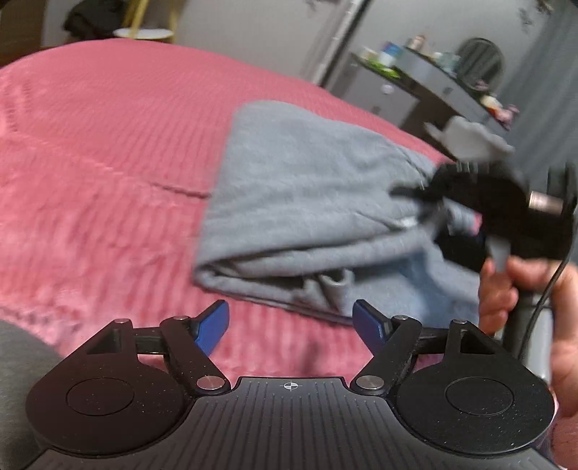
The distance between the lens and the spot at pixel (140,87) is 0.314 m.
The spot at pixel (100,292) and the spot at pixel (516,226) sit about 0.316 m from each other.
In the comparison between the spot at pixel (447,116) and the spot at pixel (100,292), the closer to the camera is the spot at pixel (100,292).
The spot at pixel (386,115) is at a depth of 1.397 m.
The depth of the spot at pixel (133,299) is 0.159 m.
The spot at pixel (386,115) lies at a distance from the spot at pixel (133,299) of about 1.605 m.
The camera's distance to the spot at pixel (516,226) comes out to 0.161 m.
